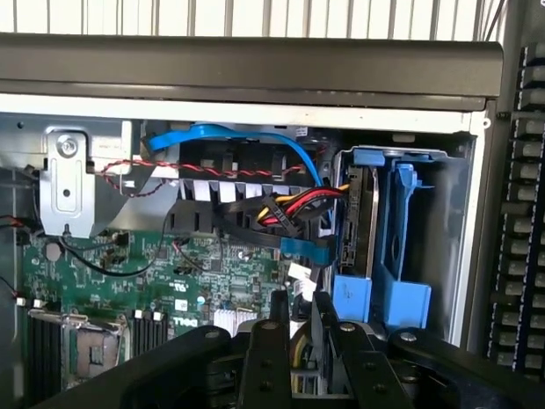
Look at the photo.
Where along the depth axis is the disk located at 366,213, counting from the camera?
0.204 m

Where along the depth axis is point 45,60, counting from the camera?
0.200 m

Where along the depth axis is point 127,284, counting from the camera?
0.374 m

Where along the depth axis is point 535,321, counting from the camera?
0.308 m

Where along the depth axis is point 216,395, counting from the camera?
0.098 m

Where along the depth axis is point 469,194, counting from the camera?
0.180 m

